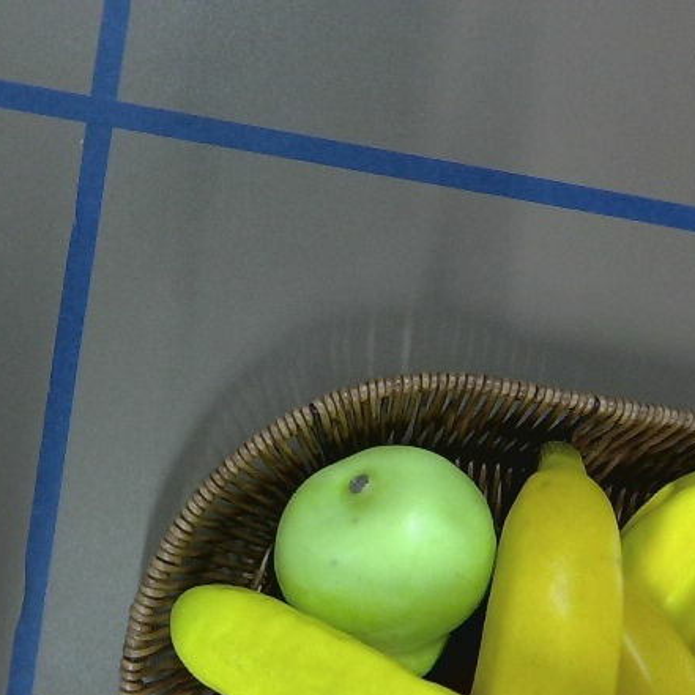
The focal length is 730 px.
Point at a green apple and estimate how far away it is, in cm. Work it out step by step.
Position in the image: (386, 544)
Endpoints: (294, 492), (483, 594)
Size in the image = √((483 − 294)² + (594 − 492)²) = 215 px
Real size ≈ 7.1 cm
Distance = focal length × real size ÷ size in the image = 730 × 7.1 ÷ 215 = 24.1 cm
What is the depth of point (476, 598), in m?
0.234
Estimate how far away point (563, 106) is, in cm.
29.4
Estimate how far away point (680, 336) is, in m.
0.307
